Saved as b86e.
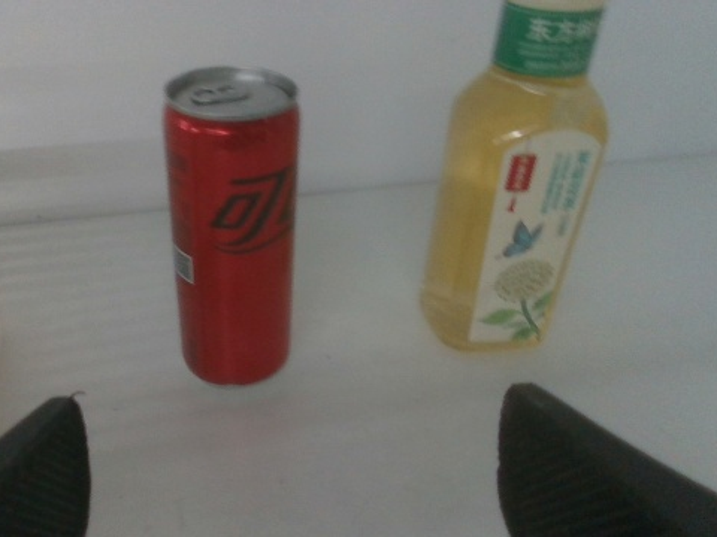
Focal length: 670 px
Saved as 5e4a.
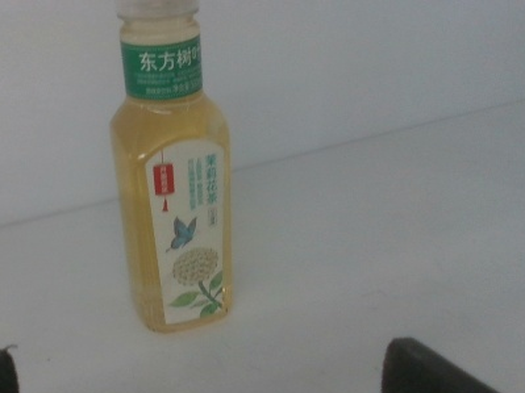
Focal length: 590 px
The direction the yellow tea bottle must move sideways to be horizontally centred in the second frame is right.
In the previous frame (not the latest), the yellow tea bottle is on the right.
